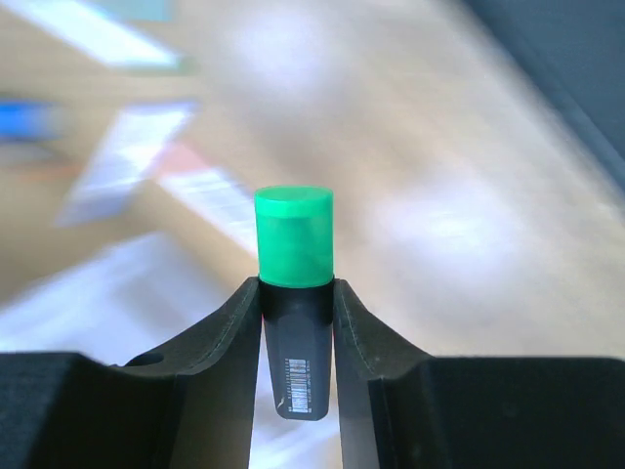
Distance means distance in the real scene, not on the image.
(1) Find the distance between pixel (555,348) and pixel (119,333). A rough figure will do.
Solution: ~12 inches.
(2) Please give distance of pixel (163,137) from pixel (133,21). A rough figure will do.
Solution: ~3 inches.
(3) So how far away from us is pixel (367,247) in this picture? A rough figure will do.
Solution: ~11 inches.
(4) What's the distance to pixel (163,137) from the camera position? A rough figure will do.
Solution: ~11 inches.
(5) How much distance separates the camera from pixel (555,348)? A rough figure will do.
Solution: ~10 inches.
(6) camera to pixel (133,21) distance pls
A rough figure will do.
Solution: ~10 inches.
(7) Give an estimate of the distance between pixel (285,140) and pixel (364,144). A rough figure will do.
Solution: ~2 inches.
